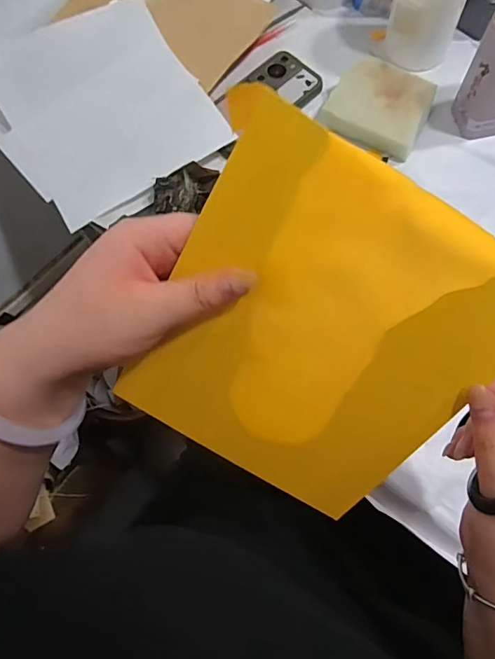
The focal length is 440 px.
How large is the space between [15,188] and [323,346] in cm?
65.2

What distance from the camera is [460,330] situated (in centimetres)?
23.4

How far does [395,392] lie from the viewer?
0.26m

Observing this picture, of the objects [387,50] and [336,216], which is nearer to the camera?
[336,216]

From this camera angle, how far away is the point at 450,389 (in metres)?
0.25

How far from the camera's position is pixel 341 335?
0.25 metres

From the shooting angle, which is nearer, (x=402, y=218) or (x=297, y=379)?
(x=402, y=218)

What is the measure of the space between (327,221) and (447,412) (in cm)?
13.4

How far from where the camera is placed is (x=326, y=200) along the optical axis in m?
0.22

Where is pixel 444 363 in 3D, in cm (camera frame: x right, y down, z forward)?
(11.3, 2.0, 24.3)

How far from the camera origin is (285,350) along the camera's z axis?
0.27 m

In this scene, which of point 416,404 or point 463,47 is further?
point 463,47

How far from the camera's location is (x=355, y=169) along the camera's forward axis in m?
0.21

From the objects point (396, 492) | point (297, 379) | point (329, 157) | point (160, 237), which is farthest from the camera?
point (396, 492)

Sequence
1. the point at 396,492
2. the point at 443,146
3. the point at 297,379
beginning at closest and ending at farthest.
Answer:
1. the point at 297,379
2. the point at 396,492
3. the point at 443,146

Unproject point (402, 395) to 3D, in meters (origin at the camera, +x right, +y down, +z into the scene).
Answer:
(0.093, 0.040, 0.257)

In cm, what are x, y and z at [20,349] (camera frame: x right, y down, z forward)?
(-12.6, 1.2, 25.8)

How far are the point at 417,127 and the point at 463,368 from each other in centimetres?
39.3

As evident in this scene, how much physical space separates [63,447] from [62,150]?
466 millimetres

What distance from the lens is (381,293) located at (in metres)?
0.23

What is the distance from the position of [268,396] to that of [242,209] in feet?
0.39

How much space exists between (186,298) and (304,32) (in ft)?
1.75

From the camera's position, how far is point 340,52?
592 millimetres
